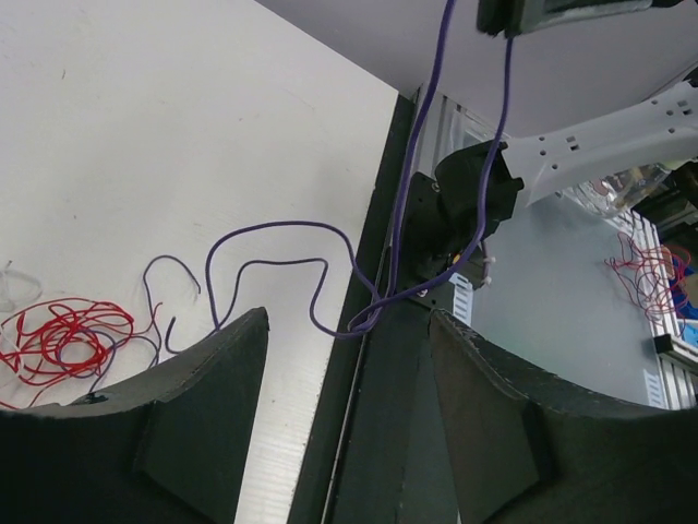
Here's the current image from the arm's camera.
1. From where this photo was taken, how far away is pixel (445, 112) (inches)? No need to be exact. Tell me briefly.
It's roughly 28 inches from the lens.
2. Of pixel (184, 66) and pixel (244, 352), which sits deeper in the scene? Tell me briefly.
That's pixel (184, 66).
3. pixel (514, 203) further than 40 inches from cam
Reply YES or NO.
NO
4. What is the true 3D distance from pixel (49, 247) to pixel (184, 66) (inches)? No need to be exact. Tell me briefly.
Estimated: 10 inches.
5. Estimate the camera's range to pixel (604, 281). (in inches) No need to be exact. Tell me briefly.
Looks like 28 inches.
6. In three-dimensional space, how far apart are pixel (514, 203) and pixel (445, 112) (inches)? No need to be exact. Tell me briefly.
The distance is about 13 inches.
